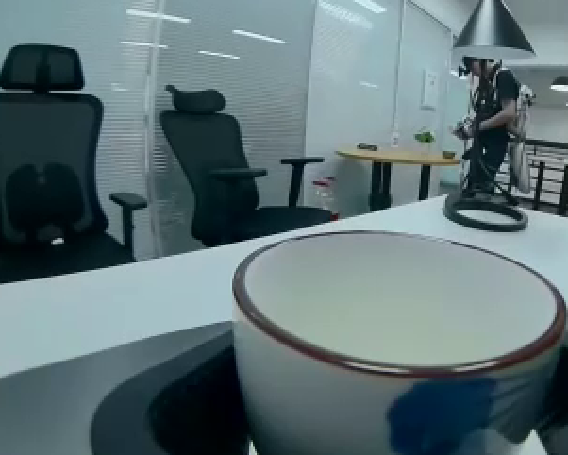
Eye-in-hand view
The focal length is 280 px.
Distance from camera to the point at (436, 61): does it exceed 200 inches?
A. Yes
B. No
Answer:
B. No
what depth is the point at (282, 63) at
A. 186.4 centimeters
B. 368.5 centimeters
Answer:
A. 186.4 centimeters
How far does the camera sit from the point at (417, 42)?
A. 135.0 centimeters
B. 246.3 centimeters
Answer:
B. 246.3 centimeters
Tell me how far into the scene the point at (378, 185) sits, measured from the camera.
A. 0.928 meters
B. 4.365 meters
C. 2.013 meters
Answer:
C. 2.013 meters
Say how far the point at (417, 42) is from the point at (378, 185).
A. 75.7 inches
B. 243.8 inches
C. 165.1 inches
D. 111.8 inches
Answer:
A. 75.7 inches
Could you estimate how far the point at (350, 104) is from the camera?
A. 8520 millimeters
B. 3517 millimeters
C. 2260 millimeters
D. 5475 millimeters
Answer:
C. 2260 millimeters
